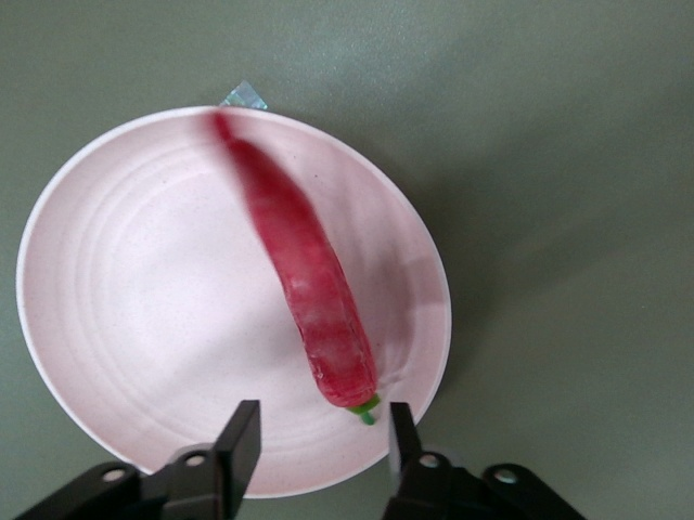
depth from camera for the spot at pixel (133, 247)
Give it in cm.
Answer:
20.0
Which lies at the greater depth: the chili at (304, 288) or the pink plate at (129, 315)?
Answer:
pink plate
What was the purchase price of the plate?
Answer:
The photo cannot show that.
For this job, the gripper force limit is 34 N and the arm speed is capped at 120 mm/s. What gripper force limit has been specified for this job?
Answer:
The limit is 34 N.
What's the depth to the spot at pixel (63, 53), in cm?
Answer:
18.0
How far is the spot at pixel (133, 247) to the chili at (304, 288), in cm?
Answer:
8.8
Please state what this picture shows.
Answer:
The picture shows a red chili pepper with a green stem over a pale pink plate, with two black gripper fingers at the lower edge.
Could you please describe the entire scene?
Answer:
A pale pink round plate rests on a plain grey-green surface, with a red chili pepper over it whose far tip appears blurred. A small piece of shiny, clear material is visible just beyond the plate's far rim. Two black gripper fingers extend into view from the bottom, and soft shadows fall across the surface on the right.
